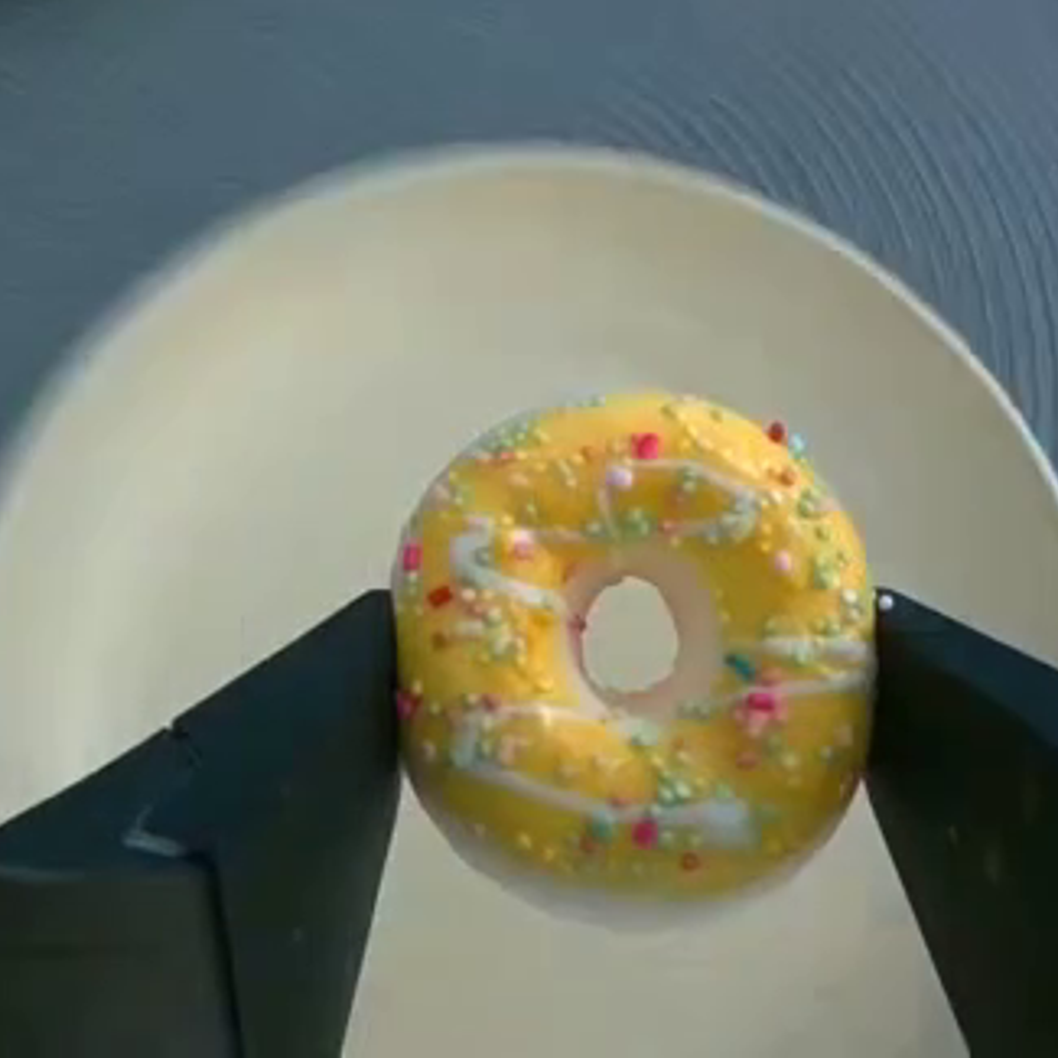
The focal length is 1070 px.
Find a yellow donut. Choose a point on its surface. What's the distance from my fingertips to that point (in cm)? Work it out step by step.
Where the fingertips would meet: at (650, 646), depth ≈ 10.9 cm
Yellow donut: at (659, 795), depth ≈ 9.0 cm
Ahead = object depth − fingertip depth = 9.0 − 10.9 = -1.9 cm
Right of the fingertips ≈ -0.1 cm
Down from the fingertips ≈ 0.9 cm
Total distance = √(ahead² + right² + down²) = √((-1.9)² + (-0.1)² + 0.9²) = 2.1 cm
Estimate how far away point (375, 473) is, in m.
0.210
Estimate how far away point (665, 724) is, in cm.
9.4
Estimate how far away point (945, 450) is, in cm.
21.4
